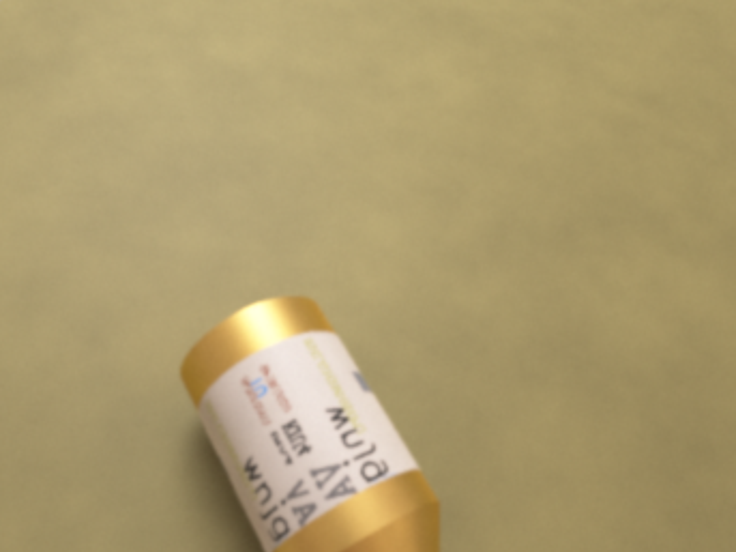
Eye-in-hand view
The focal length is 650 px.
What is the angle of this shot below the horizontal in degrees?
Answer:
Approx. 54°
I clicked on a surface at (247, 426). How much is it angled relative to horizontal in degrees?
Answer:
Approx. 44°
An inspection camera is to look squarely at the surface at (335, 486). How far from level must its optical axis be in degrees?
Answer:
Approx. 78°
